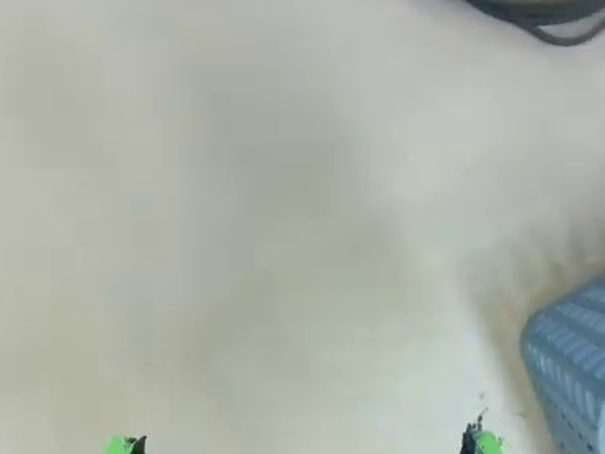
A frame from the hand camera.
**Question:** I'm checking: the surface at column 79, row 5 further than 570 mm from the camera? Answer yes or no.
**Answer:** no

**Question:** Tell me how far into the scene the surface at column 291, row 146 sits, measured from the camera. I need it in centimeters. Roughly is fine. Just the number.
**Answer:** 29

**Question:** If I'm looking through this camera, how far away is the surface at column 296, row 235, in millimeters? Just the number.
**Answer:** 288

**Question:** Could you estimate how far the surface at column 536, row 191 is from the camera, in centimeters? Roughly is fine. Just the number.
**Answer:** 28

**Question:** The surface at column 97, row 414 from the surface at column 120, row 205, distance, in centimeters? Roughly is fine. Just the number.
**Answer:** 12

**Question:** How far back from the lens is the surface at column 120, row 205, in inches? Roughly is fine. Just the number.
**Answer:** 12

